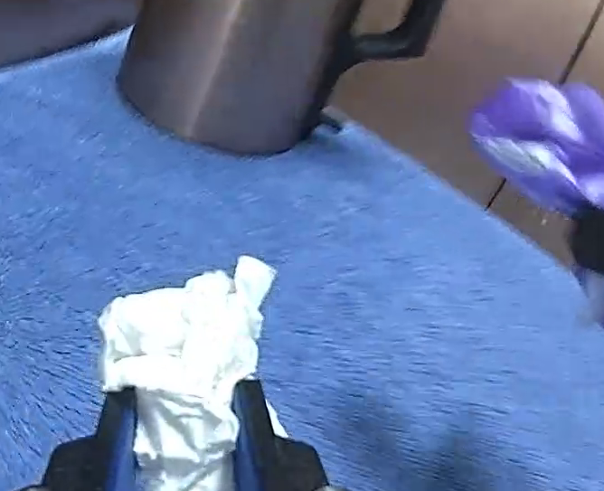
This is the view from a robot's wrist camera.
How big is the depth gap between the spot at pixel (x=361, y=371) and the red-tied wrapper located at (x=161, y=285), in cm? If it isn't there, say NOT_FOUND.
NOT_FOUND
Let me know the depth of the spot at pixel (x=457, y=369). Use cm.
29.9cm
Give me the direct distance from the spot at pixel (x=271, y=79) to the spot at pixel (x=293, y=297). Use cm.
15.7cm
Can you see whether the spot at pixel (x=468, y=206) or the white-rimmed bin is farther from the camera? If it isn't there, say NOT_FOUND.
NOT_FOUND
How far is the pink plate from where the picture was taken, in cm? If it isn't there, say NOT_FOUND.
NOT_FOUND
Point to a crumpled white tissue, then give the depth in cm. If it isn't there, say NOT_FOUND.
(x=185, y=365), 11.7cm
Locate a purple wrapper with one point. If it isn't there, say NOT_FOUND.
(x=574, y=157)
